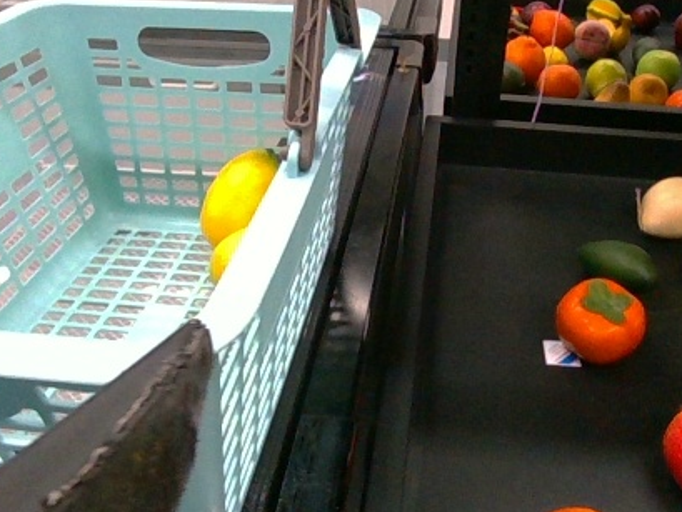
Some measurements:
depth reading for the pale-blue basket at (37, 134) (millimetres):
512
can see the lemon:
yep
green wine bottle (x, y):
not visible
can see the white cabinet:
nope
